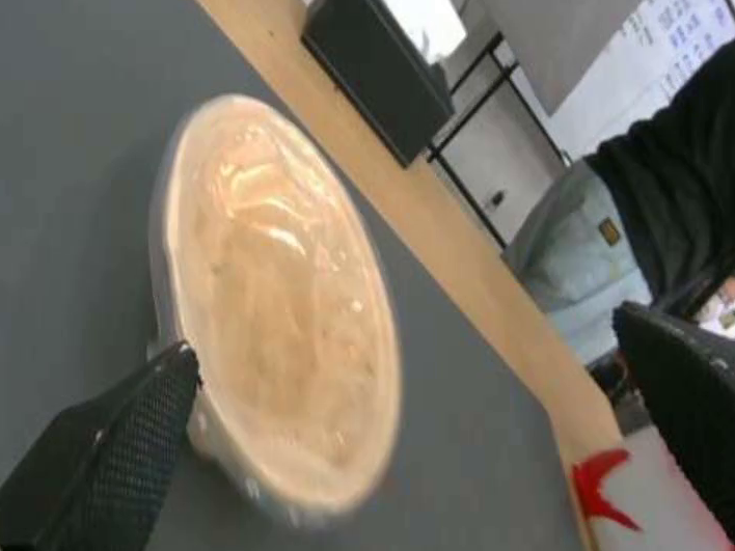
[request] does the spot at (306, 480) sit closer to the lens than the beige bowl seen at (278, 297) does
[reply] yes
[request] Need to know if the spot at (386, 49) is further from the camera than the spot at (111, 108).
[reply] yes
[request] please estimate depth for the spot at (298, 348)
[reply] about 29.3 centimeters
